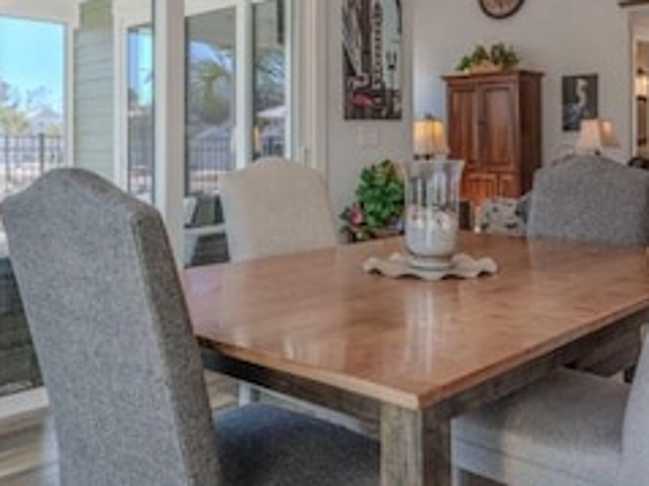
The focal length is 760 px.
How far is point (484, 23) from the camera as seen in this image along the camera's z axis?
26.2ft

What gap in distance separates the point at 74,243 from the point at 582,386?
1.25 metres

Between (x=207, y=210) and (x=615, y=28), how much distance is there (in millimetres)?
5103

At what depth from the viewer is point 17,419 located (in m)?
3.09

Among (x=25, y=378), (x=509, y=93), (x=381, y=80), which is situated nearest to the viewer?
(x=25, y=378)

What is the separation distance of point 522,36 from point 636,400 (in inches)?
270

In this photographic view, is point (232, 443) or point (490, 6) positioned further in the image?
point (490, 6)

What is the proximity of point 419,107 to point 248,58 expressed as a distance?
4796mm

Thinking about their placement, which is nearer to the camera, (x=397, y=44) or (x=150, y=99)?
(x=150, y=99)

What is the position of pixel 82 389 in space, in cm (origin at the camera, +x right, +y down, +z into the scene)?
(-40, 24, 129)

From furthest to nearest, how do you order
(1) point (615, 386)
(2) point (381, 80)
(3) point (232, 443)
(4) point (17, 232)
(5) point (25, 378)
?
(2) point (381, 80)
(5) point (25, 378)
(1) point (615, 386)
(3) point (232, 443)
(4) point (17, 232)

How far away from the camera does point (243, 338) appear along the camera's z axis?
1434 mm

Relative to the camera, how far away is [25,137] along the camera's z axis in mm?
3081

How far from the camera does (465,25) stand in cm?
814

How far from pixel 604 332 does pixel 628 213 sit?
122cm

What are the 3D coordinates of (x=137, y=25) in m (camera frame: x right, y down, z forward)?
(-0.86, -1.00, 3.44)

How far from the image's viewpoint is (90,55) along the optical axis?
10.8 feet

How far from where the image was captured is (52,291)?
1.27 metres

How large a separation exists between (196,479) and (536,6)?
293 inches

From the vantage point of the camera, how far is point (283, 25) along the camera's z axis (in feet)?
13.4

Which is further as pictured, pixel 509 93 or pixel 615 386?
pixel 509 93

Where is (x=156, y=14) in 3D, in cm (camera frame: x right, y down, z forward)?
(-77, -105, 343)

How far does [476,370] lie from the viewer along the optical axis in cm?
122
